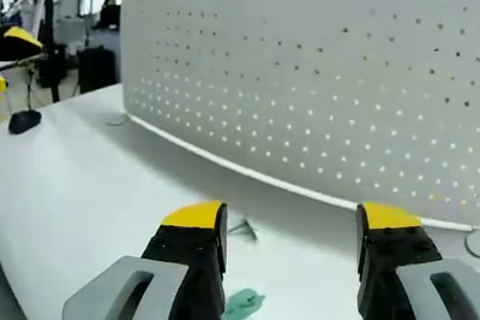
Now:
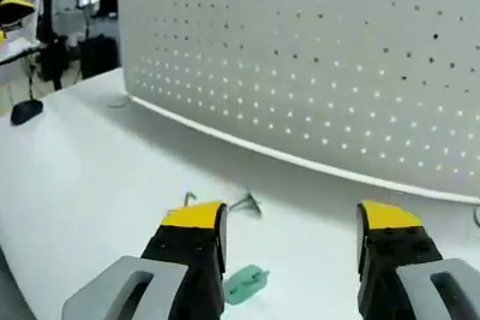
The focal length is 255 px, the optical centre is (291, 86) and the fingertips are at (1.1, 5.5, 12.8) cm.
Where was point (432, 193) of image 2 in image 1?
[424, 220]
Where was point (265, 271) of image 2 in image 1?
[260, 296]
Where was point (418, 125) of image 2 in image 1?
[411, 157]
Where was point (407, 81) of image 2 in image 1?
[402, 114]
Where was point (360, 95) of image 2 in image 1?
[356, 128]
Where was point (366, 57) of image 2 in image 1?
[363, 92]
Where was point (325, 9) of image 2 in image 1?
[325, 43]
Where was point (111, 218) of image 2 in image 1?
[107, 235]
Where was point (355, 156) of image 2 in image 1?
[350, 186]
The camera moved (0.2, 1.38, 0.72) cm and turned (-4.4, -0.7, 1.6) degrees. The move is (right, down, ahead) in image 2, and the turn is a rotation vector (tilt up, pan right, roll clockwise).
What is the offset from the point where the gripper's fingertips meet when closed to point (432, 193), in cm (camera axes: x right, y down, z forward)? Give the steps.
In image 1: (424, 220)
Lens distortion: too large to triangulate
Estimated depth ≈ 28.7 cm
Right of the camera ≈ 19.3 cm
Down from the camera ≈ 14.5 cm
From the fingertips = (right, down, depth) - fingertips = (19.3, 14.5, 28.7) - (1.1, 5.5, 12.8) = (18.2, 9.0, 15.9) cm
Between the fingers? no
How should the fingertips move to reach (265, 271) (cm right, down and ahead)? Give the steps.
In image 1: (260, 296)
Lens distortion: too large to triangulate
Estimated depth ≈ 18.8 cm
Right of the camera ≈ -2.4 cm
Down from the camera ≈ 17.0 cm
From the fingertips = (right, down, depth) - fingertips = (-2.4, 17.0, 18.8) - (1.1, 5.5, 12.8) = (-3.5, 11.5, 6.0) cm
Between the fingers? no
